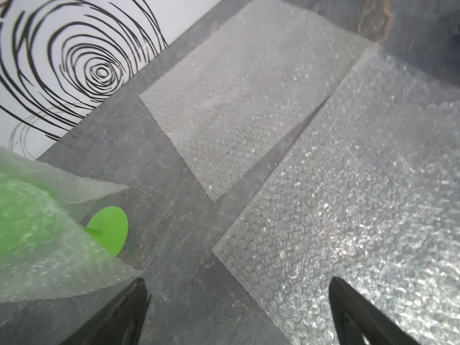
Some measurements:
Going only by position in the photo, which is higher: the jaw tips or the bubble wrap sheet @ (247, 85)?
In the photo, the bubble wrap sheet @ (247, 85) appears higher than the jaw tips.
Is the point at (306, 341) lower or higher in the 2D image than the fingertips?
The point at (306, 341) is lower in the 2D image.
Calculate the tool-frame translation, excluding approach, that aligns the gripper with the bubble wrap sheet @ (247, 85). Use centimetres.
The gripper should go 1.6 centimetres right and 6.8 centimetres up.
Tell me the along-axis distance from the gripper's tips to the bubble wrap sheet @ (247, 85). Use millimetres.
257 millimetres ahead.
